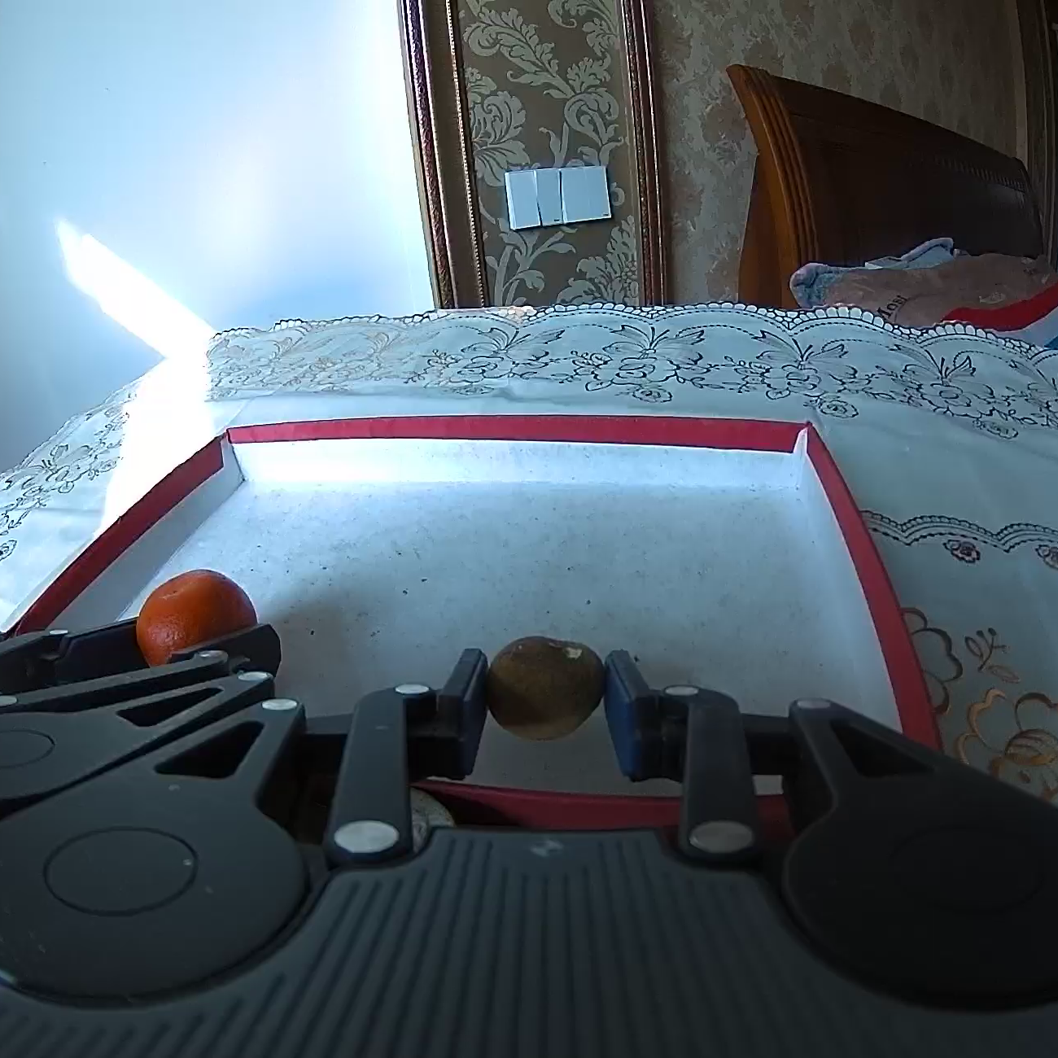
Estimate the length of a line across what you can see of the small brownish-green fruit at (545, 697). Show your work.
Physical size ~ 2.3 cm
Opposite edges: (545, 637), (545, 740)
Apparent size = 740 - 637 = 103 px
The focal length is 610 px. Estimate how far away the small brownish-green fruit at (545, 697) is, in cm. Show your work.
Depth = focal length * physical size / apparent size = 610 * 2.3 / 103 = 13.6 cm
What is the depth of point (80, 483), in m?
0.363
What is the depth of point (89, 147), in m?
0.530
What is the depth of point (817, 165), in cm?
95.6
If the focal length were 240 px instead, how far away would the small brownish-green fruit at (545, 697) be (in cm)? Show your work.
Depth = focal length * physical size / apparent size = 240 * 2.3 / 103 = 5.4 cm
